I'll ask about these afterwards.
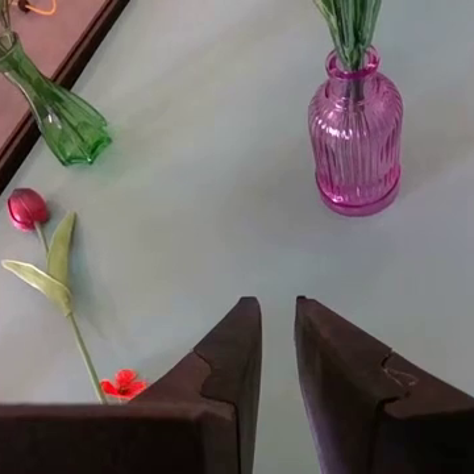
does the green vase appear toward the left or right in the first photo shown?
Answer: left
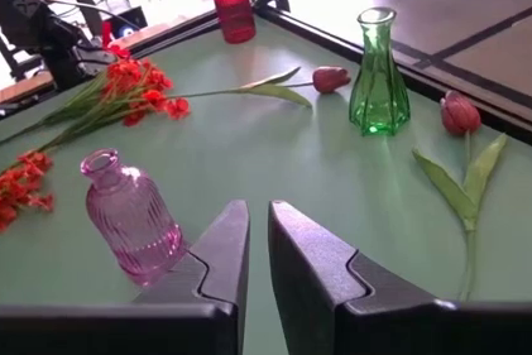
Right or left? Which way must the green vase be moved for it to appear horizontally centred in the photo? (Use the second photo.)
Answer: left
